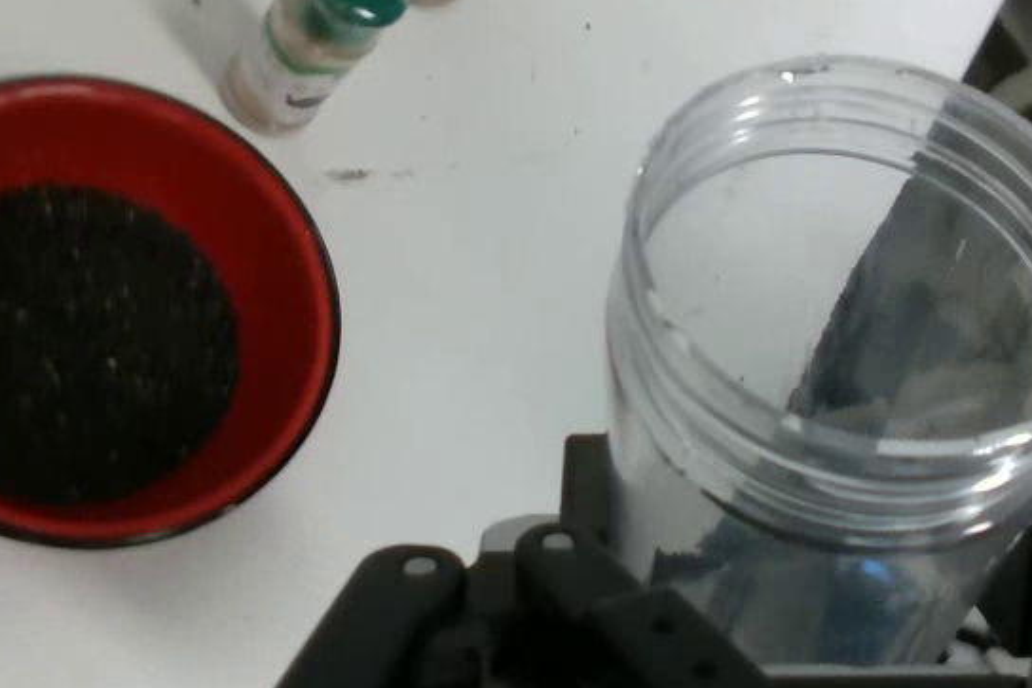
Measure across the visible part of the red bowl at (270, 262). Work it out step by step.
Physical size ≈ 14.9 cm
Opposite edges: (162, 95), (162, 537)
Size in the image = 537 - 95 = 442 px
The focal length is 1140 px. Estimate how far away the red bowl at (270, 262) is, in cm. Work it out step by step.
Distance from the camera = focal length · physical size / size in the image = 1140 · 14.9 / 442 = 38.4 cm
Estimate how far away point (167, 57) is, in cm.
46.0
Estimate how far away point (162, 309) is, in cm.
41.0
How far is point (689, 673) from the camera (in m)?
0.107
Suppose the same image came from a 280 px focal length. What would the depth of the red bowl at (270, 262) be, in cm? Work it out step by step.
Distance from the camera = focal length · physical size / size in the image = 280 · 14.9 / 442 = 9.4 cm
